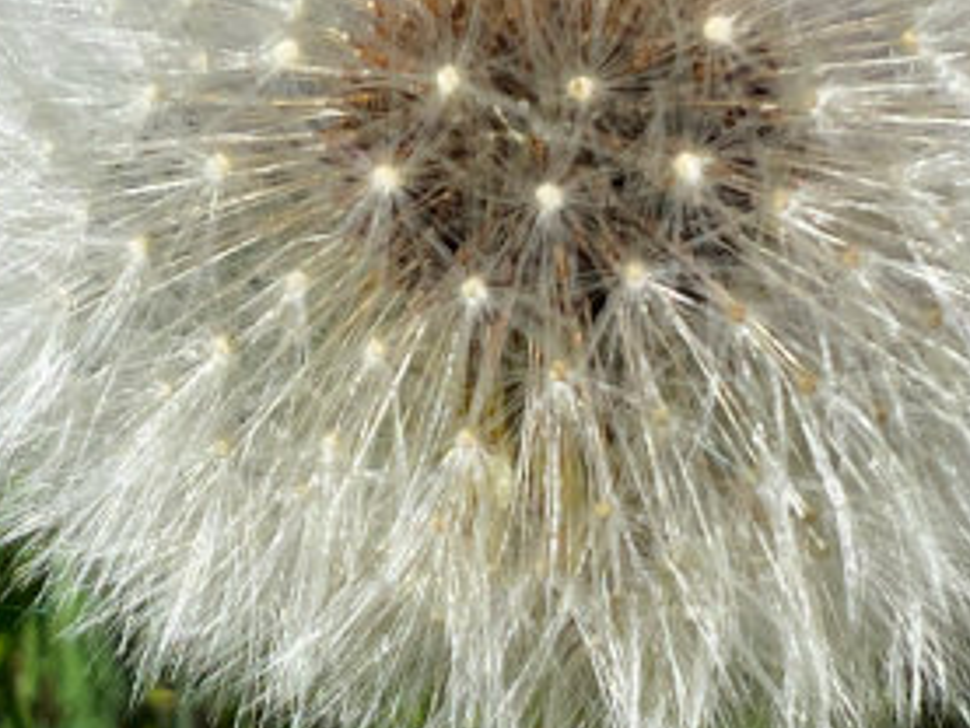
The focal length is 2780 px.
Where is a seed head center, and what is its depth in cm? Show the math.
Location: (558, 131)
Endpoints: (323, 127), (793, 138)
Span in pixels = sqrt((793 - 323)^2 + (138 - 127)^2) = 470 px
Actual span ≈ 1.5 cm
Distance from the camera = focal length * actual span / span in pixels = 2780 * 1.5 / 470 = 8.9 cm
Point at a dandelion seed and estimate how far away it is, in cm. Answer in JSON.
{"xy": [576, 152], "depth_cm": 9.0}
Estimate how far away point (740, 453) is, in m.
0.087
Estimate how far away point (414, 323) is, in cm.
8.7
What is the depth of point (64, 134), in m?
0.093
